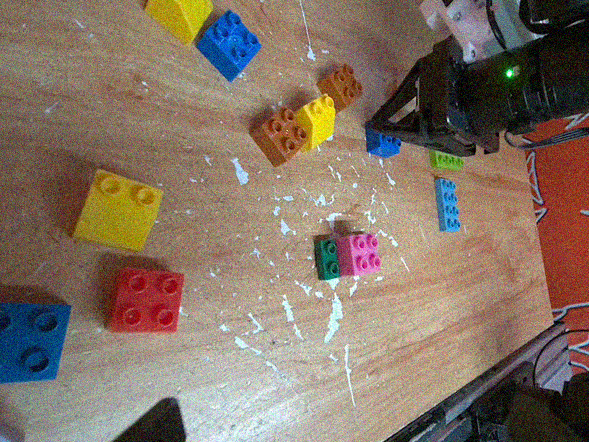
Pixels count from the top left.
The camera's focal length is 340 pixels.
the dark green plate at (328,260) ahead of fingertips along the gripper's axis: 18 cm
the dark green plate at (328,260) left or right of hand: Left
